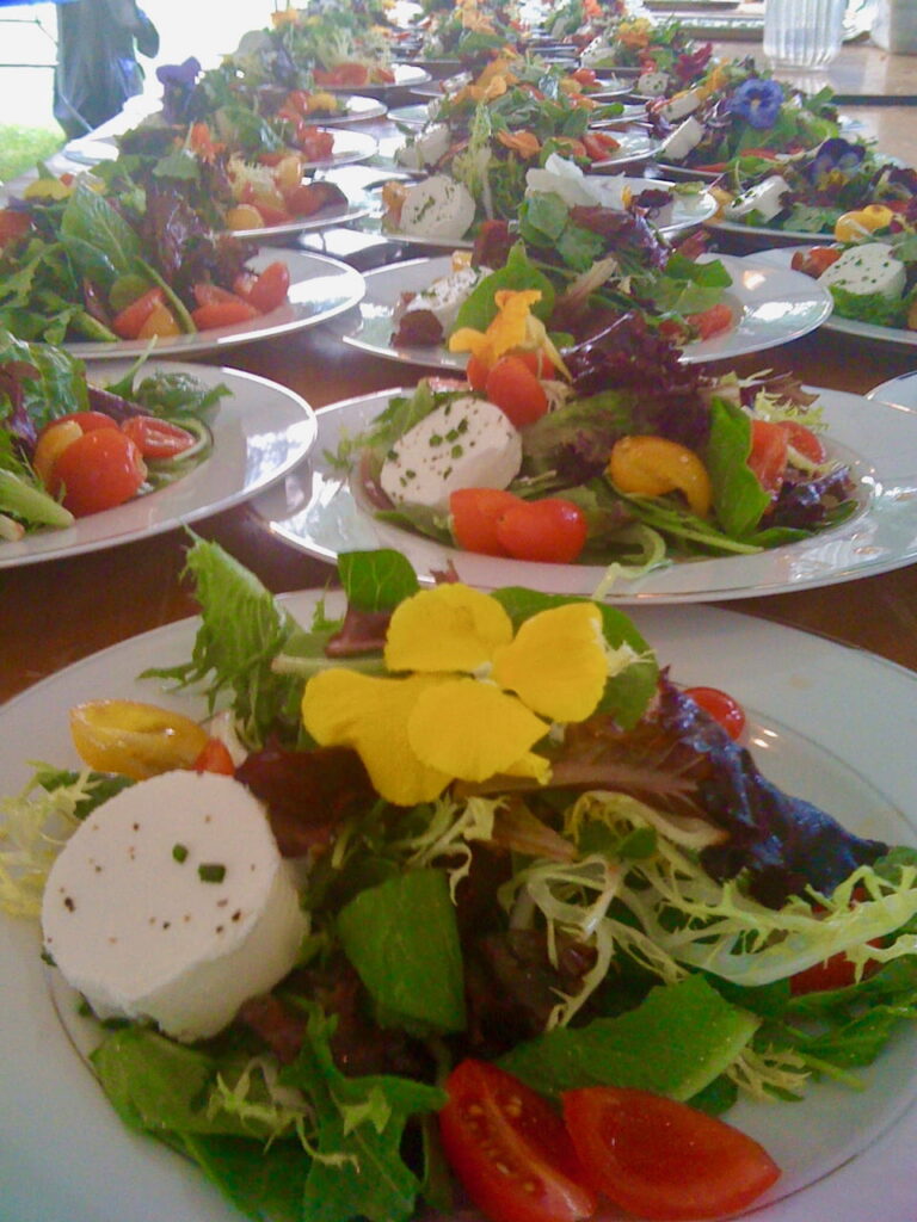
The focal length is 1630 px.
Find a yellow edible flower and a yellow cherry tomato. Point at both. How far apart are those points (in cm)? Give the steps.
Yellow edible flower: at (461, 693), depth ≈ 32.0 cm
Yellow cherry tomato: at (135, 739), depth ≈ 36.9 cm
Offset in the image plane ≈ 7.5 cm
Depth offset = 36.9 − 32.0 = 4.9 cm
Total distance = √(offset in the image plane² + depth offset²) = √(7.5² + 4.9²) = 9.0 cm
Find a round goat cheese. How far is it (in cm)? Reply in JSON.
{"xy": [173, 906], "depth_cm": 32.9}
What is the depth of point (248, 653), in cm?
37.4
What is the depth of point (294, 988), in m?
0.334
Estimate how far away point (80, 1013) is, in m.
0.329
